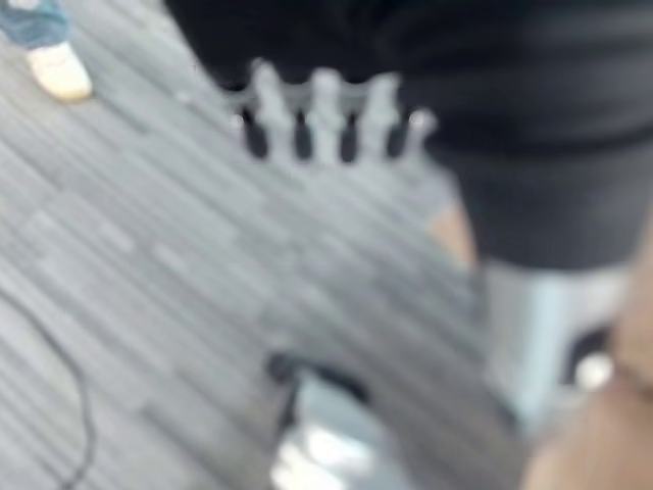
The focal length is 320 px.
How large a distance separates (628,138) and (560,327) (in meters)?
0.082

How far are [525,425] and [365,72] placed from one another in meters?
0.196

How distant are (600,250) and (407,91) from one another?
100 mm

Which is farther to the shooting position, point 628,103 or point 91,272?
point 91,272

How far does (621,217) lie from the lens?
0.113 metres

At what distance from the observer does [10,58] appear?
2.300 ft

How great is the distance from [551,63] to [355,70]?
0.050 metres

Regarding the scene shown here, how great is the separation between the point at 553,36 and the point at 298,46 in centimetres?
5.7

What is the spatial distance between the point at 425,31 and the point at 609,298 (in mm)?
135

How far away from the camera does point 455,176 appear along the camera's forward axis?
0.123m

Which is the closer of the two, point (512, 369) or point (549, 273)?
point (549, 273)

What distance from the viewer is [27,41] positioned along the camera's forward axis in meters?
0.637

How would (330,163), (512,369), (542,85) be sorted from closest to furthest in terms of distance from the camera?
1. (542,85)
2. (512,369)
3. (330,163)

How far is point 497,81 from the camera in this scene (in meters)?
0.090

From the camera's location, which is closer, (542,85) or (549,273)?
(542,85)

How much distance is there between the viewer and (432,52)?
0.229 feet

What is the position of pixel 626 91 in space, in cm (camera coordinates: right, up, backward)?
(8.1, 4.7, -8.7)

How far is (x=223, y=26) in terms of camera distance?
80 millimetres

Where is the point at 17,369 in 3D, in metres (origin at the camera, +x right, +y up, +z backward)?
(-0.520, -0.174, -0.523)

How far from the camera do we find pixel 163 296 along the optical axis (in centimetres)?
59.5

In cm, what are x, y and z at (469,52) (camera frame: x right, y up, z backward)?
(2.9, 4.5, -6.8)

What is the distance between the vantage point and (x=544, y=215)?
116 millimetres

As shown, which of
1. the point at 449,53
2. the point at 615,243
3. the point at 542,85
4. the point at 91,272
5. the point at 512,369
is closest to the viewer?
the point at 449,53
